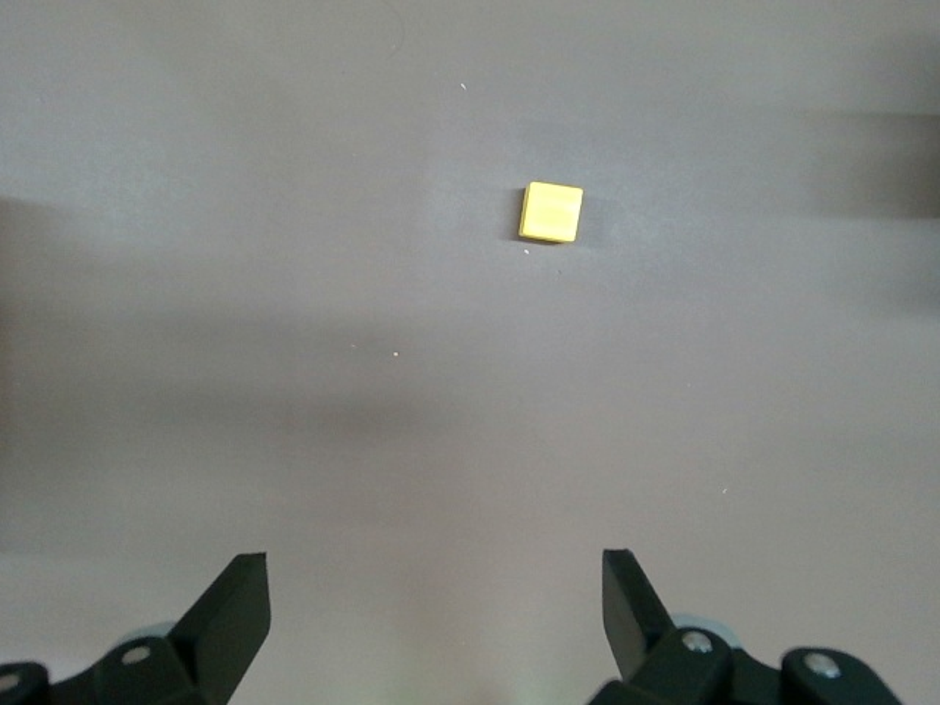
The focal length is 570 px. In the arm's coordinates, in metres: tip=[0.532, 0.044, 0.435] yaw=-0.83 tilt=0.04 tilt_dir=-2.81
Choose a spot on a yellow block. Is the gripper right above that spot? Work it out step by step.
Yellow block: pixel (550, 206)
Where the gripper would land: (466, 346)
Gap right in the picture ≈ 0.082 m
Gap up in the picture ≈ 0.138 m
Picture right, in the arm's axes = (cos(yaw), sin(yaw)) = (cos(-0.83), sin(-0.83)) = (0.675, -0.738)
Picture up, in the arm's axes = (-sin(yaw), cos(yaw)) = (0.738, 0.675)
Move = gap right * picture right + gap up * picture up = 0.082 * (0.675, -0.738) + 0.138 * (0.738, 0.675) = (0.157, 0.033) m
Goal = tip + move = (0.532, 0.044) + (0.157, 0.033) = (0.689, 0.077) m
Length of the move = sqrt(0.157^2 + 0.033^2) = 0.160 m
Lined up (within 0.02 m)? 0.160 >= 0.02, so no
